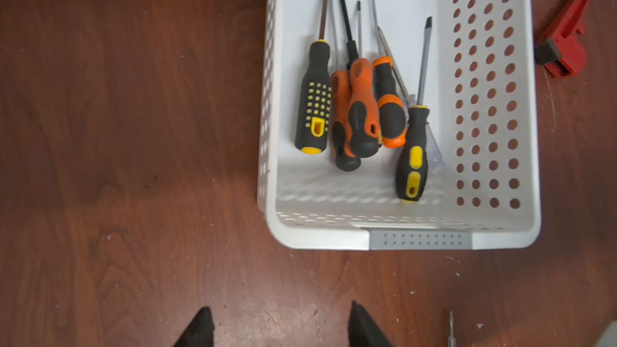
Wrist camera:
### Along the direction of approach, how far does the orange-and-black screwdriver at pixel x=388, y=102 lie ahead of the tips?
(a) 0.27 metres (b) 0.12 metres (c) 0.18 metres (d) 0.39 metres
(c) 0.18 metres

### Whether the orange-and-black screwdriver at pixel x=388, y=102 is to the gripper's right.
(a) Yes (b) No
(a) Yes

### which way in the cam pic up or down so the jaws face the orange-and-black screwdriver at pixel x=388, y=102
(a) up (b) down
(a) up

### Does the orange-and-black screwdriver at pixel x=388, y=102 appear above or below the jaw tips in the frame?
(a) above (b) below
(a) above

